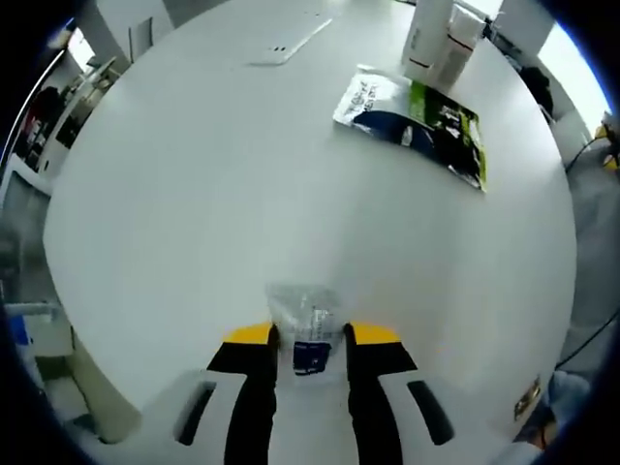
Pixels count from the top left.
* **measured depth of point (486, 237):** 12.3 cm
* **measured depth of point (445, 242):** 12.3 cm
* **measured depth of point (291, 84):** 15.8 cm
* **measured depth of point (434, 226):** 12.6 cm
